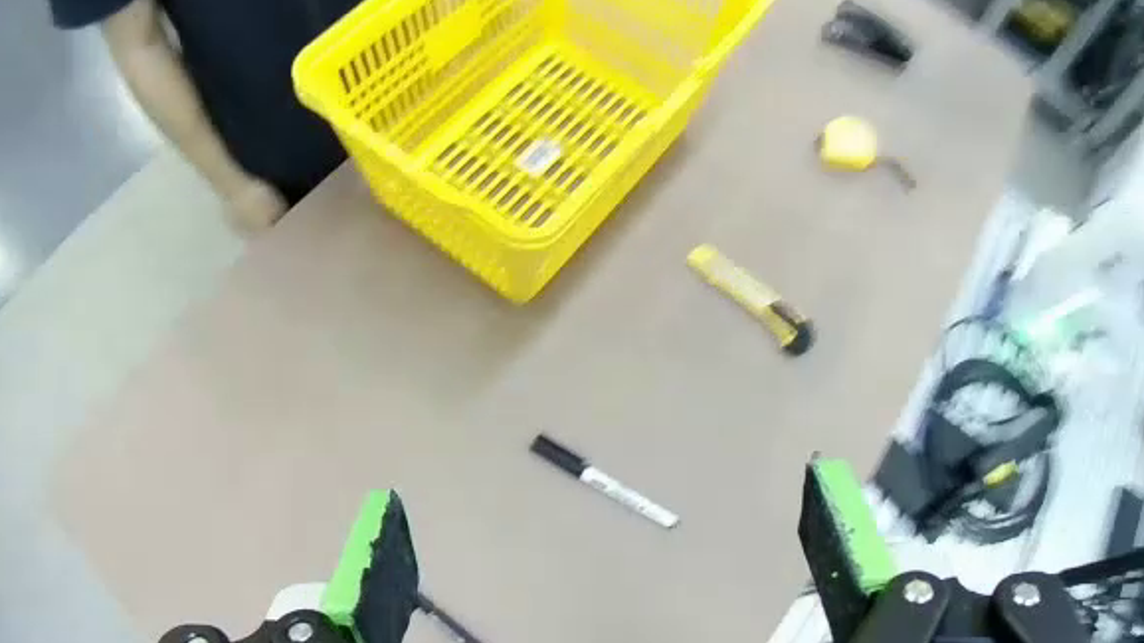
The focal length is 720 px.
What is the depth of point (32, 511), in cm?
128.2
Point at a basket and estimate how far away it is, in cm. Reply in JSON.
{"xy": [505, 88], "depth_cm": 75.3}
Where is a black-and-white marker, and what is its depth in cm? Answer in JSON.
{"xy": [567, 459], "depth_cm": 58.3}
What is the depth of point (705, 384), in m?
0.629
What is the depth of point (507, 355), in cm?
62.9
